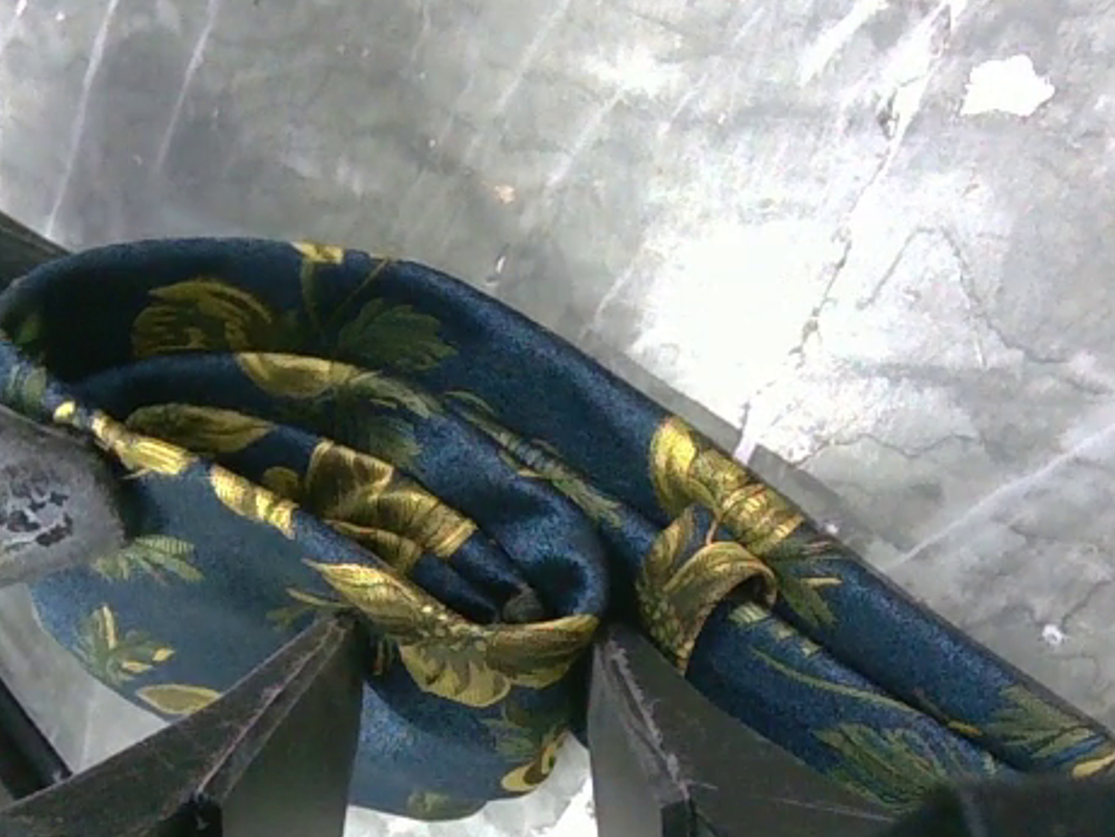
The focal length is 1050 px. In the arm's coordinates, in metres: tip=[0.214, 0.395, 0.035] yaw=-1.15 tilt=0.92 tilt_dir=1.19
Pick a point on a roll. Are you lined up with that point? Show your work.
Roll: pixel (463, 591)
Where the gripper would land if lowered straight down: (474, 642)
Offset right in the image ≈ 0.004 m
Offset up in the image ≈ 0.010 m
Image right, in the arm's axes = (cos(yaw), sin(yaw)) = (cos(-1.15), sin(-1.15)) = (0.408, -0.913)
Image up, in the arm's axes = (-sin(yaw), cos(yaw)) = (0.913, 0.408)
Move = offset right · image right + offset up · image up = 0.004 · (0.408, -0.913) + 0.010 · (0.913, 0.408) = (0.011, 0.000) m
Target = tip + move = (0.214, 0.395) + (0.011, 0.000) = (0.225, 0.395) m
Distance to move = √(0.011² + 0.000²) = 0.011 m
Lined up (within 0.02 m)? 0.011 < 0.02, so yes
